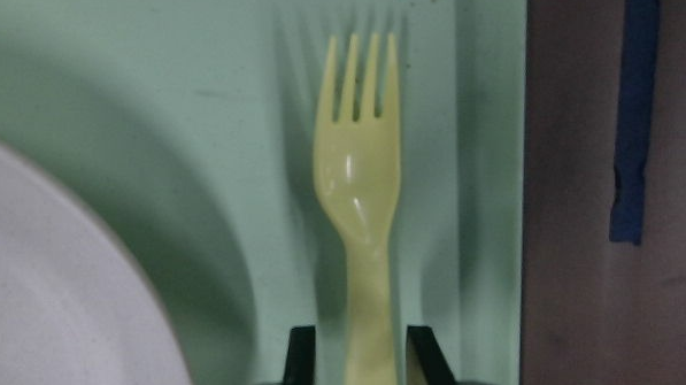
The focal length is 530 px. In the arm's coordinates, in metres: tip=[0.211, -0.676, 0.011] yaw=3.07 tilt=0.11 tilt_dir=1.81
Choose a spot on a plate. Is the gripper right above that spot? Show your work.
Plate: at (68, 356)
Going straight down, the gripper lands at: (361, 359)
Offset right in the picture ≈ -0.090 m
Offset up in the picture ≈ 0.002 m
Picture right, in the arm's axes = (cos(yaw), sin(yaw)) = (cos(3.07), sin(3.07)) = (-0.997, 0.072)
Picture up, in the arm's axes = (-sin(yaw), cos(yaw)) = (-0.072, -0.997)
Move = offset right × picture right + offset up × picture up = -0.090 × (-0.997, 0.072) + 0.002 × (-0.072, -0.997) = (0.090, -0.008) m
Target = tip + move = (0.211, -0.676) + (0.090, -0.008) = (0.301, -0.684) m
Distance to move = √(0.090² + (-0.008)²) = 0.090 m
Lined up (within 0.02 m)? 0.090 ≥ 0.02, so no
